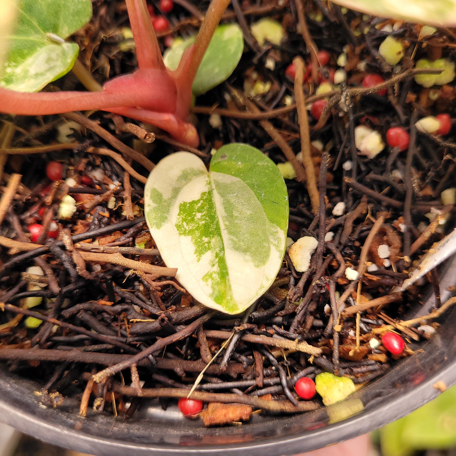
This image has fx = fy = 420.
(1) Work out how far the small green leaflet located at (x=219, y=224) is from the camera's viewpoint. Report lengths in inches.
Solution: 2.7 inches, roughly.
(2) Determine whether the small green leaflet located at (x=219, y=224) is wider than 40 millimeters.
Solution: no
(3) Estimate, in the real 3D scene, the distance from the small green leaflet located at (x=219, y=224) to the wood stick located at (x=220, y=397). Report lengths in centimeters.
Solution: 2.7 centimeters
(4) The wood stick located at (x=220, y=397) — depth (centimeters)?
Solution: I'd estimate 6.4 centimeters.
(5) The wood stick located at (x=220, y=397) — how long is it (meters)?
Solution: close to 0.031 meters
